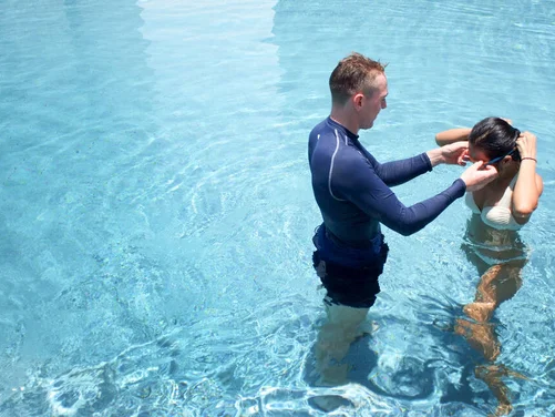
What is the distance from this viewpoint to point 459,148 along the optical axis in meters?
3.21

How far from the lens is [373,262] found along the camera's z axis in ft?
10.2

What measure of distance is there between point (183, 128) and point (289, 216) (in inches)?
91.4

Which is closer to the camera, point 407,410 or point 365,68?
point 365,68

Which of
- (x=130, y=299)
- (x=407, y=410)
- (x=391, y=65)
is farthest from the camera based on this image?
(x=391, y=65)

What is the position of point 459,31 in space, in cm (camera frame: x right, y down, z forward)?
(320, -311, 995)

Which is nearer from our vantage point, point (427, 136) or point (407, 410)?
point (407, 410)

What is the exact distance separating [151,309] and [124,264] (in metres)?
0.61

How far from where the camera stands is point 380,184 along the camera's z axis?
8.74 feet

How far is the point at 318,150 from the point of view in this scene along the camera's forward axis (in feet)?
9.15

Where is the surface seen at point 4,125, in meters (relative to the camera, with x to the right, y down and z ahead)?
(-3.33, -1.01, 6.72)

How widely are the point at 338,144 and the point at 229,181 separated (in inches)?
117

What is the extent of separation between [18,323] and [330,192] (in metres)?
2.54

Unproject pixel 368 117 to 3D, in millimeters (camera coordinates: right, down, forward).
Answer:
(461, -464, 2852)

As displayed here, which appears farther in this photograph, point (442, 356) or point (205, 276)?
point (205, 276)

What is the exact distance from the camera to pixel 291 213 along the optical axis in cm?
513

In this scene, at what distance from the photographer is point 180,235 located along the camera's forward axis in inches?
191

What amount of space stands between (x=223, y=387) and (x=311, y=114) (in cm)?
432

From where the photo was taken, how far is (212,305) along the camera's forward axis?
4091 mm

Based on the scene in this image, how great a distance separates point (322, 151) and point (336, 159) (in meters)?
0.10

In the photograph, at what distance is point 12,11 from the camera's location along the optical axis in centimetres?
1155

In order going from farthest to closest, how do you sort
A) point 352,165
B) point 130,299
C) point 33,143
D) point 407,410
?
1. point 33,143
2. point 130,299
3. point 407,410
4. point 352,165

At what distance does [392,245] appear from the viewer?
474 cm
